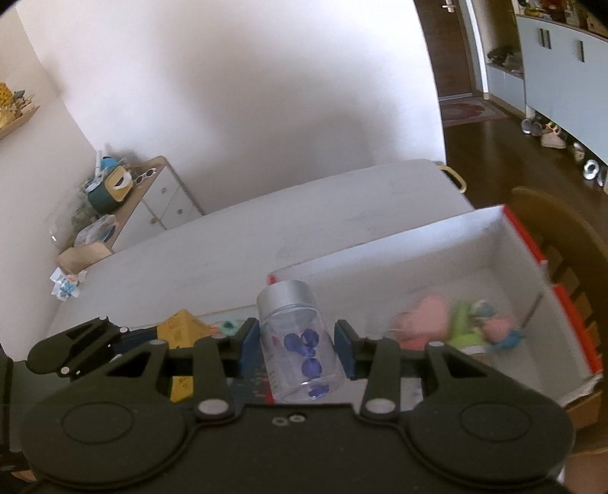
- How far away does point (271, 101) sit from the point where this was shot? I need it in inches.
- Maybe 38.8in.
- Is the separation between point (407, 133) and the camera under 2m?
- Yes.
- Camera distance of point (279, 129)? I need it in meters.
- Close to 1.073m.
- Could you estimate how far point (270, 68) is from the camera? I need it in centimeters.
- It's roughly 88.2cm from the lens.
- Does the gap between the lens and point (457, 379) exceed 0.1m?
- No.
